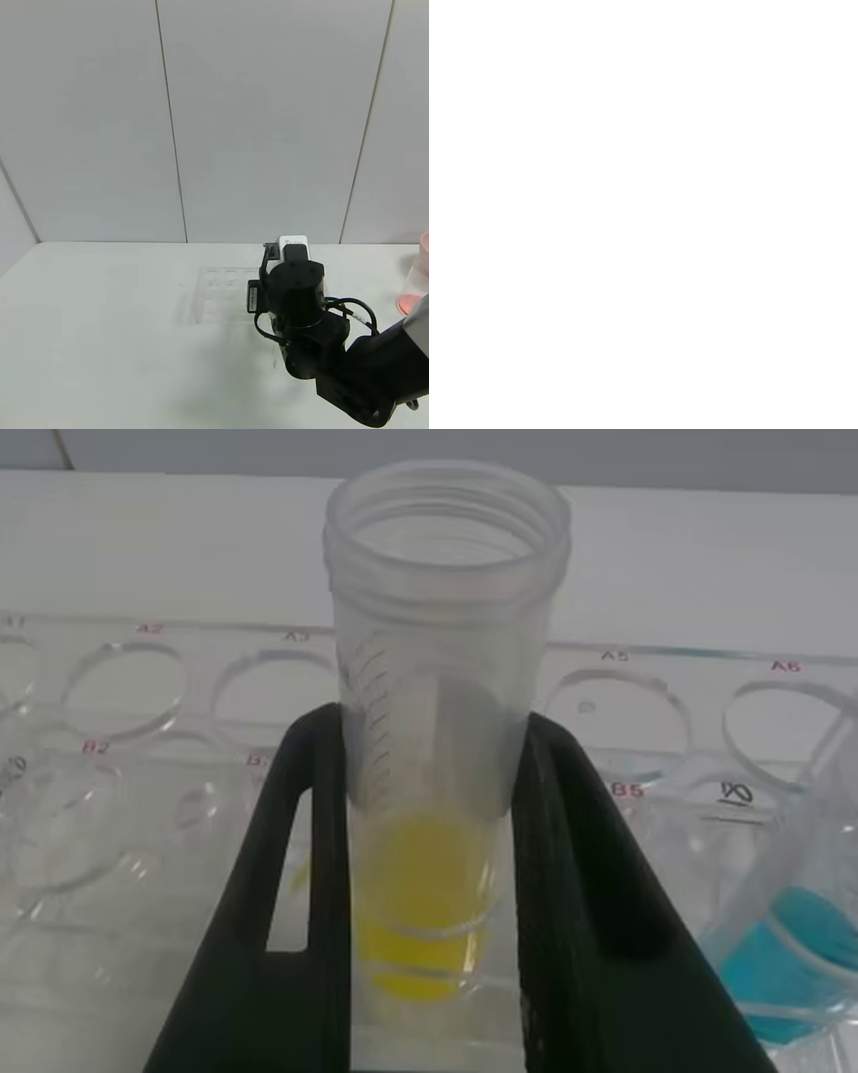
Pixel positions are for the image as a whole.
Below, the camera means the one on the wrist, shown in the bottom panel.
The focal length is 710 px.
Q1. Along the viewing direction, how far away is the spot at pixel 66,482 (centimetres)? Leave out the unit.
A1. 32.2

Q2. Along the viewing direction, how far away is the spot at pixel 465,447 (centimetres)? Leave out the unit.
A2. 30.8

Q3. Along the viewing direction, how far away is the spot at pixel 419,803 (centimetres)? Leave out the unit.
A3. 11.6

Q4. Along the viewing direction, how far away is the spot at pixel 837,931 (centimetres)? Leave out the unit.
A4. 12.8

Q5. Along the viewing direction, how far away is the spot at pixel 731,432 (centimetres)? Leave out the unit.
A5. 29.8

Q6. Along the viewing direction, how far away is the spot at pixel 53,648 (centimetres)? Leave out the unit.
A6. 25.7

